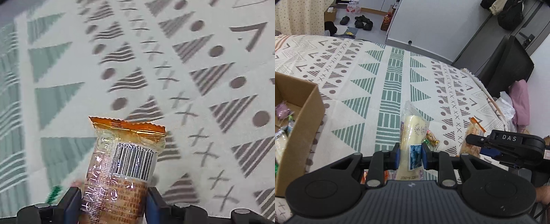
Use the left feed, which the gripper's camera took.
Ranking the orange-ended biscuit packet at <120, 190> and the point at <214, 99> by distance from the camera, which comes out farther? point at <214, 99>
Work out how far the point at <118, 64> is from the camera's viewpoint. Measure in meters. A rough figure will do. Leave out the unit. 0.33
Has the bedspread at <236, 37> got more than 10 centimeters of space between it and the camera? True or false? True
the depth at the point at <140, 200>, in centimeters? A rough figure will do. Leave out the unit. 12
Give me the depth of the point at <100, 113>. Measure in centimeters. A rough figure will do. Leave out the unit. 30
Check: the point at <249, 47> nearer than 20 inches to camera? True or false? True
